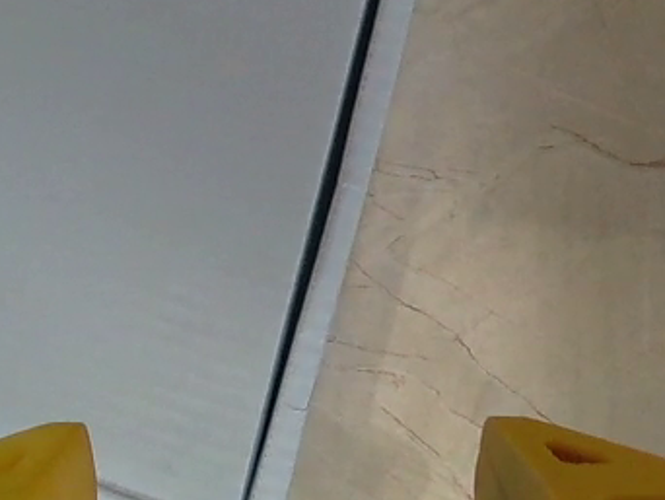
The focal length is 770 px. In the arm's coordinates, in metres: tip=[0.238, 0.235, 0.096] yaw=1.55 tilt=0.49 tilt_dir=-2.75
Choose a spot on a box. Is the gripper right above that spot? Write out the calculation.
Box: at (22, 123)
Spot straight below the gripper: (359, 325)
Error right in the picture ≈ -0.065 m
Error up in the picture ≈ 0.047 m
Picture right, in the arm's axes = (cos(yaw), sin(yaw)) = (cos(1.55), sin(1.55)) = (0.021, 1.000)
Picture up, in the arm's axes = (-sin(yaw), cos(yaw)) = (-1.000, 0.021)
Move = error right × picture right + error up × picture up = -0.065 × (0.021, 1.000) + 0.047 × (-1.000, 0.021) = (-0.048, -0.064) m
Target = tip + move = (0.238, 0.235) + (-0.048, -0.064) = (0.190, 0.171) m
Distance to move = √((-0.048)² + (-0.064)²) = 0.080 m
Lined up (within 0.02 m)? 0.080 ≥ 0.02, so no
